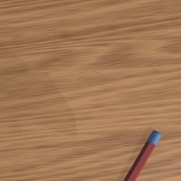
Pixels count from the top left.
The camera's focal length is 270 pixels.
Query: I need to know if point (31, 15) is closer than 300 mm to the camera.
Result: yes
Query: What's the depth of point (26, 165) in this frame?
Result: around 20.9 cm
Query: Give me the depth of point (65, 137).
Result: around 21.4 cm
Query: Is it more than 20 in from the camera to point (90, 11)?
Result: no
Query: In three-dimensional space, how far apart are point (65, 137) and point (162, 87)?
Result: around 8.9 cm
